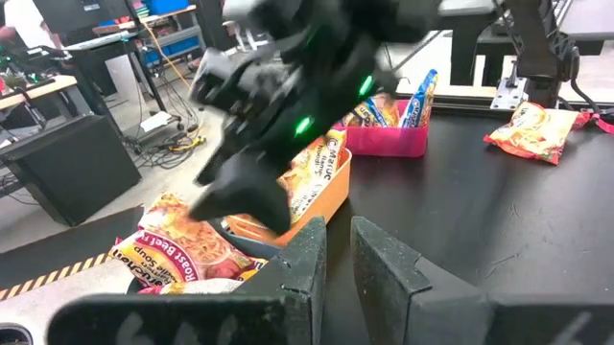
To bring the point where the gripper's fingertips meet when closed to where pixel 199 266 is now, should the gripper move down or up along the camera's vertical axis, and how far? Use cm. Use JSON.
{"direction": "down", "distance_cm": 7.8}

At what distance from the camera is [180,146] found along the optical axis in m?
2.904

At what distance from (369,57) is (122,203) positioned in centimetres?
248.1

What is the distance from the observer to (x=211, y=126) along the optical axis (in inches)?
124.73

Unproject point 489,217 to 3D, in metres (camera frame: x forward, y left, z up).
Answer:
(0.432, -0.252, -0.058)

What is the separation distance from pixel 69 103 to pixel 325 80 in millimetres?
2939

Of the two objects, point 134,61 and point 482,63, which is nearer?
point 482,63

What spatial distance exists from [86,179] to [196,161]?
764 millimetres

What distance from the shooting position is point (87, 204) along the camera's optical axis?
84.79 inches

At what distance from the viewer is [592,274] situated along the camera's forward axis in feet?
1.108

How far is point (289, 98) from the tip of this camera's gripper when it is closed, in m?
0.149

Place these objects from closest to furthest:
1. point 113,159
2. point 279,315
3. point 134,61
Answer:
point 279,315
point 113,159
point 134,61

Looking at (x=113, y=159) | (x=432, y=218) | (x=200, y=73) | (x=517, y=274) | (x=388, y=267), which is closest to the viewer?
(x=388, y=267)

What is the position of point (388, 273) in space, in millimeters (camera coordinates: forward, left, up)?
(69, -17, -22)

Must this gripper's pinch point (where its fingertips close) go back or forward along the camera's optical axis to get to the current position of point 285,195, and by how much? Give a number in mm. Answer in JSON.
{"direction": "forward", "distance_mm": 120}

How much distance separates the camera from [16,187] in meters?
2.220

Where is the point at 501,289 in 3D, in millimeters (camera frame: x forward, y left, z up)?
(343, -213, -128)

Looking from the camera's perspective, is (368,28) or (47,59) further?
(47,59)

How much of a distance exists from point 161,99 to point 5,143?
1.548m

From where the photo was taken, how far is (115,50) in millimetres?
2805

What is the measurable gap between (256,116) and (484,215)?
363mm

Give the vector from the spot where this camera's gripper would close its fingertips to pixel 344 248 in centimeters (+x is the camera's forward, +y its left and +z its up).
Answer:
(32.6, -3.9, -8.4)

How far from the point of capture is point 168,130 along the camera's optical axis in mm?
3184

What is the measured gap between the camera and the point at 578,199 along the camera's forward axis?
0.425 m

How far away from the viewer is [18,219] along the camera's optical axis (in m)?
2.306

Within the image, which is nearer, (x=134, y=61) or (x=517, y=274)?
(x=517, y=274)

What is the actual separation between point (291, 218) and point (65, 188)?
7.862 feet
